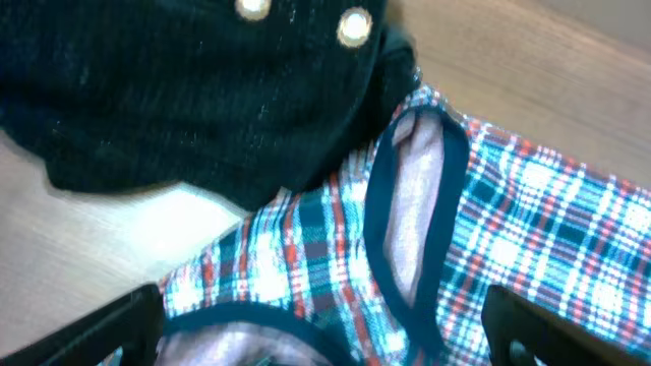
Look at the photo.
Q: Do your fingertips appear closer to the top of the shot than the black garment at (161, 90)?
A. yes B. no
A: B. no
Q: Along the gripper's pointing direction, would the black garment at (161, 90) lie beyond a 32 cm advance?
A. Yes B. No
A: B. No
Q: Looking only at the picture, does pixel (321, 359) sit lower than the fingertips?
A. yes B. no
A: A. yes
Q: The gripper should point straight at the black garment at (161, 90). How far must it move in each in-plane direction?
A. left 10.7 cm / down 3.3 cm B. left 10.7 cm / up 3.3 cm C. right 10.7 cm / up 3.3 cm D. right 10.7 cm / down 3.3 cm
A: B. left 10.7 cm / up 3.3 cm
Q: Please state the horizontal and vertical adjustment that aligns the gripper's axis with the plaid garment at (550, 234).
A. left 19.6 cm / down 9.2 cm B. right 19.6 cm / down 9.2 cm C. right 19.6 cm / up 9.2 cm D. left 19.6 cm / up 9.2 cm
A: B. right 19.6 cm / down 9.2 cm
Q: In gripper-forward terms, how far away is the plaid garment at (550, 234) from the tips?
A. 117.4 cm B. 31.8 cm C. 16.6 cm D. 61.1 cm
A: C. 16.6 cm
